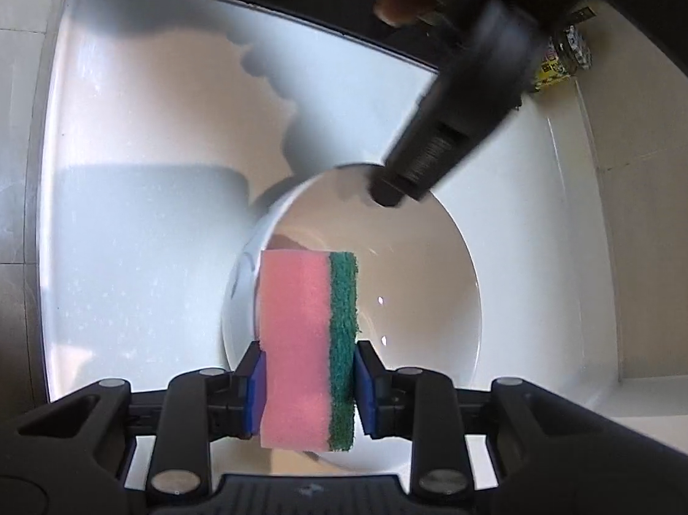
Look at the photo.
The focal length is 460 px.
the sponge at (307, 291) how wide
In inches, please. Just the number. 1.1
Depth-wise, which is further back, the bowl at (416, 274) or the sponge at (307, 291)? bowl
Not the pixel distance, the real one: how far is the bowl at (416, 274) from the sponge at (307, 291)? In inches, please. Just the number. 5.5
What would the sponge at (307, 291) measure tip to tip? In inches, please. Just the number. 2.4
